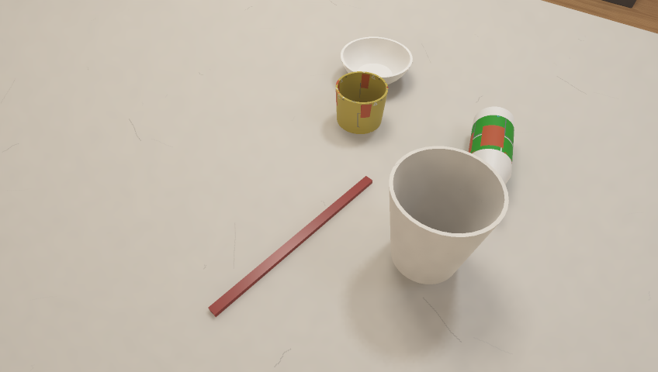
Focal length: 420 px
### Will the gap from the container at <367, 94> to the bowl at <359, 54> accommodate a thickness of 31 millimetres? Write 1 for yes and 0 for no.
0

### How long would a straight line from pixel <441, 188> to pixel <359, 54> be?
About 280 millimetres

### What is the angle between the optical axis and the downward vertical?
About 40 deg

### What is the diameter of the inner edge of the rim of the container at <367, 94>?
About 55 millimetres

